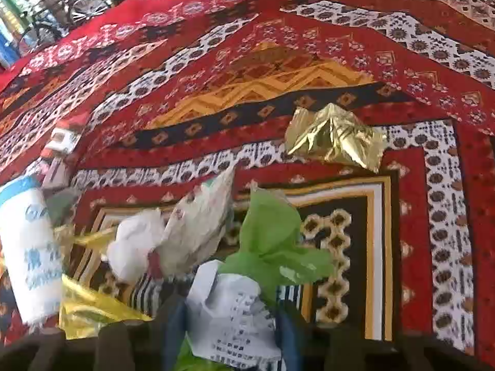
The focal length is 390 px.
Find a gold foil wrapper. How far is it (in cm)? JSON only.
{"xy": [330, 135], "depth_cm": 24.2}
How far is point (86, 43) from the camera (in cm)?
47.6
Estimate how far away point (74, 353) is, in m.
0.081
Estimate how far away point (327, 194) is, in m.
0.245
